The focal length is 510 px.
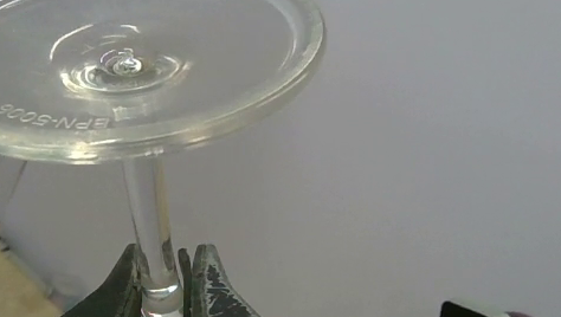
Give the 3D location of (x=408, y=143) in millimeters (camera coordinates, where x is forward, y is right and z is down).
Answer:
(663, 156, -18)

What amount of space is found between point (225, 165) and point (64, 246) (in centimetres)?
37.1

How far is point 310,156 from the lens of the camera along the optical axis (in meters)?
0.708

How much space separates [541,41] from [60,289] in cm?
79.0

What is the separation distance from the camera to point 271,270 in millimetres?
747

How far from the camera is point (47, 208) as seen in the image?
88.4 centimetres

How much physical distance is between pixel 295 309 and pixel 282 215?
138 mm

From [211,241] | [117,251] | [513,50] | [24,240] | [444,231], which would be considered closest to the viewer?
[513,50]

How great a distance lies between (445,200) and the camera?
2.159 ft

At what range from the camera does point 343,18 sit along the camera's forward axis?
2.192 feet

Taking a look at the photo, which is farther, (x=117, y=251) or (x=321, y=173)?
(x=117, y=251)

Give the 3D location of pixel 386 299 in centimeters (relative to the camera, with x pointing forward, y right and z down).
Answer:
(69.7, 13.7, 18.8)

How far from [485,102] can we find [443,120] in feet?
0.161

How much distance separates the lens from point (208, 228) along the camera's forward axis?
774 mm

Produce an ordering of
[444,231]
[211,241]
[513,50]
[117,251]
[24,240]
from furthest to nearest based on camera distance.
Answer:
[24,240]
[117,251]
[211,241]
[444,231]
[513,50]

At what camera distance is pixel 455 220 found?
658 mm

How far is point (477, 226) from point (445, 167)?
8.0 cm

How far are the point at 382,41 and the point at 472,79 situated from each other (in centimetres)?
11.3

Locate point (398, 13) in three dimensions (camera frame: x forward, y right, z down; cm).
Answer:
(64.6, 13.9, -17.5)

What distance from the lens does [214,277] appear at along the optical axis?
0.115 meters

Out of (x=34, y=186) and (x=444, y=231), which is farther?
(x=34, y=186)

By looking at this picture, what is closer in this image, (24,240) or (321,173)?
(321,173)

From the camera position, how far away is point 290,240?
732mm
